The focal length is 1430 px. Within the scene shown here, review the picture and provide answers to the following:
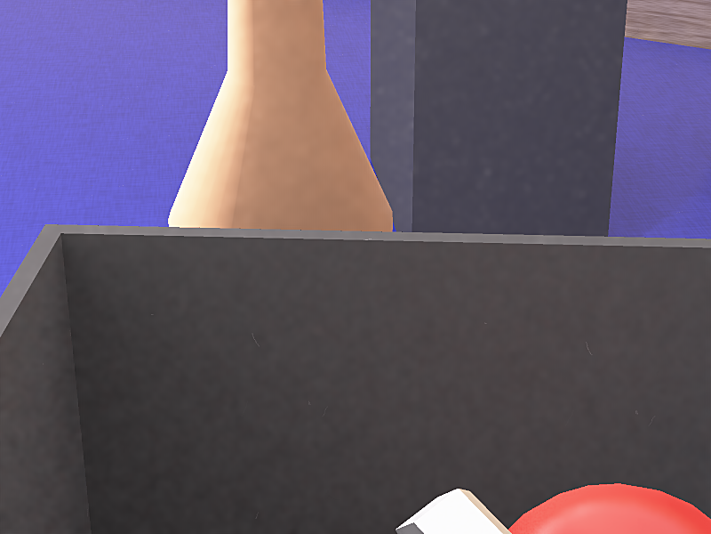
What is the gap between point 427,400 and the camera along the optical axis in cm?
40.7

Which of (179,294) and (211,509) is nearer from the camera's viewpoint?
(179,294)

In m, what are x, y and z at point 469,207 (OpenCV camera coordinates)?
(0.182, -0.094, 2.282)

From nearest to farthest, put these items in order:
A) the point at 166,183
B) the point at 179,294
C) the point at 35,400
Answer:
1. the point at 35,400
2. the point at 179,294
3. the point at 166,183

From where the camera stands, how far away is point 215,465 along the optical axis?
421 millimetres

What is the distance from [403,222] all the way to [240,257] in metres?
1.997

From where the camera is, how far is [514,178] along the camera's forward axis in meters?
2.269

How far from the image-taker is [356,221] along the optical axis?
1.513ft

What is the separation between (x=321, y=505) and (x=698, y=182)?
7.721 feet

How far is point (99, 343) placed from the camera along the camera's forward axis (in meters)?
0.405

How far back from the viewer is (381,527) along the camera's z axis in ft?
1.401

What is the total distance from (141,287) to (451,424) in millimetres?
97

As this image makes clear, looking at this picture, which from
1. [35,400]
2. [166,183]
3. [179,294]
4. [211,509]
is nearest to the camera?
[35,400]

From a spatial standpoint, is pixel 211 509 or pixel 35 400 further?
pixel 211 509

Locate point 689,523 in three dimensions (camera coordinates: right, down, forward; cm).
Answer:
(7.4, 5.7, 31.7)

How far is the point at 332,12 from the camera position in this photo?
371.0cm

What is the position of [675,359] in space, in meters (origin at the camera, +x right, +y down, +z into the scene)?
(0.089, 0.026, 0.397)

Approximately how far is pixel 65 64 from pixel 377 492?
9.944 feet

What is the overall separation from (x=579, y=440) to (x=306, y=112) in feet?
0.437

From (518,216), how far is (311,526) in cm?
189.8

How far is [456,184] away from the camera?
7.420 feet

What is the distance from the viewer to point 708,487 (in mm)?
414

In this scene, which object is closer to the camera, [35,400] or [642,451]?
[35,400]
